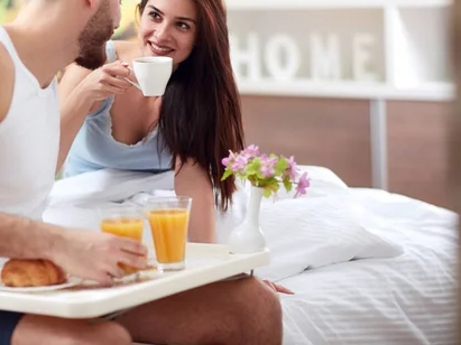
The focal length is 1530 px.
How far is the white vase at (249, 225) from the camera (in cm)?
257.9
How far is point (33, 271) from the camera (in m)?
2.301
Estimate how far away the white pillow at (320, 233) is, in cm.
324.1
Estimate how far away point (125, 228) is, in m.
2.415
